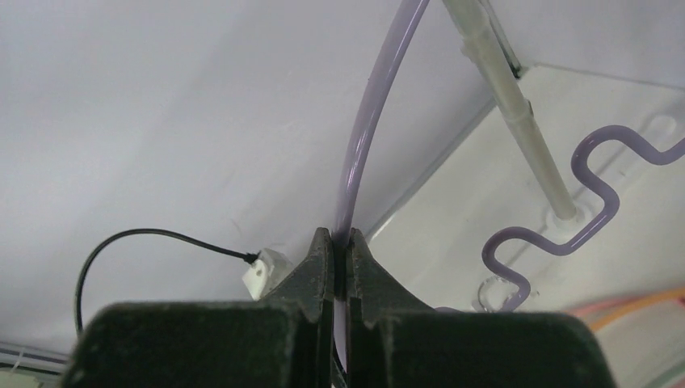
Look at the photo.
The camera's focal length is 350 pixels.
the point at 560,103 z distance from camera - 588mm
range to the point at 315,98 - 626mm
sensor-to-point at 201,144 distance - 589mm
